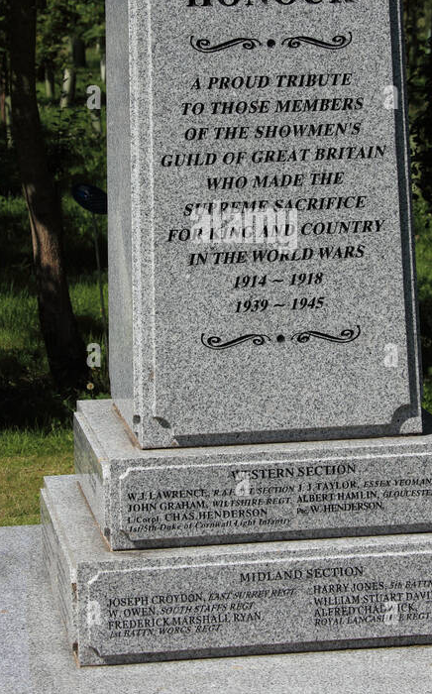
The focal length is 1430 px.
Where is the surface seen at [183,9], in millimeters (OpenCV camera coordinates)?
(-116, -1205, 5049)

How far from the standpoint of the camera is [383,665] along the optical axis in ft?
16.4

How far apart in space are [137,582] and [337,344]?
44.4 inches

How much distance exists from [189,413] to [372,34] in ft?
5.03

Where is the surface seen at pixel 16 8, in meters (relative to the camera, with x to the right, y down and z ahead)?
(-1.44, -2.45, 10.24)

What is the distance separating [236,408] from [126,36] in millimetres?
1433

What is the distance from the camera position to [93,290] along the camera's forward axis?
1273 centimetres

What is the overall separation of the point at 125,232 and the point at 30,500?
9.91ft

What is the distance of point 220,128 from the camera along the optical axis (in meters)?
5.11

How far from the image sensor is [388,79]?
203 inches

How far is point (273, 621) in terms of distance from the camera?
506 cm

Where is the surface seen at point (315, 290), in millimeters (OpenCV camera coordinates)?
(366, -206, 5240)

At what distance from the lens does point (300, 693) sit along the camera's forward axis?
479 centimetres

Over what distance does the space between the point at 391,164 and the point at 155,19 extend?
1.01 metres

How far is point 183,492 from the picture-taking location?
5111mm

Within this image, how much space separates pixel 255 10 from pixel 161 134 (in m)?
0.56

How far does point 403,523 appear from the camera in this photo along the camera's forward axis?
5215mm

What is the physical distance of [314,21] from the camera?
5.12 m
